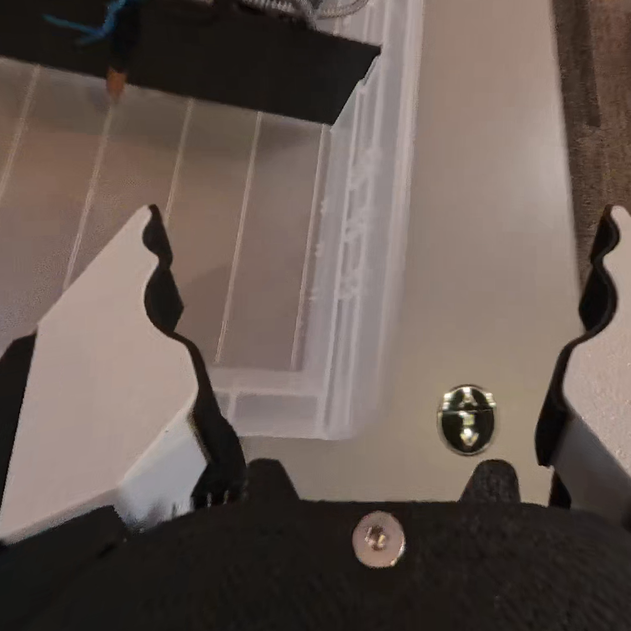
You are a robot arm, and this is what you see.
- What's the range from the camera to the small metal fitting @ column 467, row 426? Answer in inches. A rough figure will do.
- 9 inches
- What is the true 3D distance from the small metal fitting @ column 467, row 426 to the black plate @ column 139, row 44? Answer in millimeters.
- 232 millimeters
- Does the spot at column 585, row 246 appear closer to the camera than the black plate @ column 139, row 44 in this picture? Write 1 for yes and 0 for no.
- 0
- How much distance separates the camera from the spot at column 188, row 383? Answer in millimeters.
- 80 millimeters
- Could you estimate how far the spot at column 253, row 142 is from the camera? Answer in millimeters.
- 228 millimeters
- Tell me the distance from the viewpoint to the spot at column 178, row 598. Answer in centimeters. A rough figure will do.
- 5 centimeters
